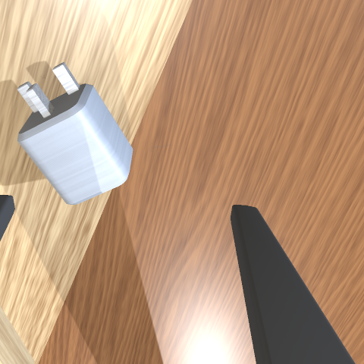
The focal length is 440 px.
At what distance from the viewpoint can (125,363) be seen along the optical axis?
0.367 metres

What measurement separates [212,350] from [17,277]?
0.167 meters

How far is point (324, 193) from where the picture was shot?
27.7 centimetres

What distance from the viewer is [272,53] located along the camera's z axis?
0.750 ft

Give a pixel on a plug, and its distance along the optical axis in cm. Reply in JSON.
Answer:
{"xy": [74, 140], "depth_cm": 20.8}

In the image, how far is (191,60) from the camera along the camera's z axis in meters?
0.229

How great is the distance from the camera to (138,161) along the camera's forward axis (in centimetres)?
26.2

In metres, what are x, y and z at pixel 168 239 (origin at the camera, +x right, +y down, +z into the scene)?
(-0.010, 0.039, 0.295)

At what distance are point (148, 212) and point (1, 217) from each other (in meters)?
0.166

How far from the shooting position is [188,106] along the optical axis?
0.243 m

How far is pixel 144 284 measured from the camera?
0.317 meters

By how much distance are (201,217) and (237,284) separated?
0.219ft

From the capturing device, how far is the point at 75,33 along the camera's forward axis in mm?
219

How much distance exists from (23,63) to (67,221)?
0.105m

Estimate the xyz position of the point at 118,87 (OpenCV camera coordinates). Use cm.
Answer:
(-3.4, -5.1, 23.5)
